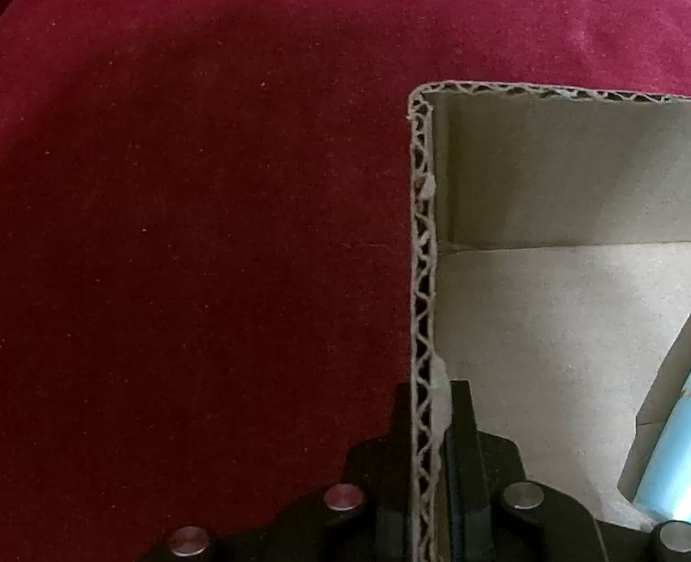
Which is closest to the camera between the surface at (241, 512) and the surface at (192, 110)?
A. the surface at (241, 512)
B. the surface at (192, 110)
A. the surface at (241, 512)
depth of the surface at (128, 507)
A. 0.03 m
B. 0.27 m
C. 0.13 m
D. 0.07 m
C. 0.13 m
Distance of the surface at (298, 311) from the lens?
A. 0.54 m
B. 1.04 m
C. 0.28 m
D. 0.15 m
D. 0.15 m
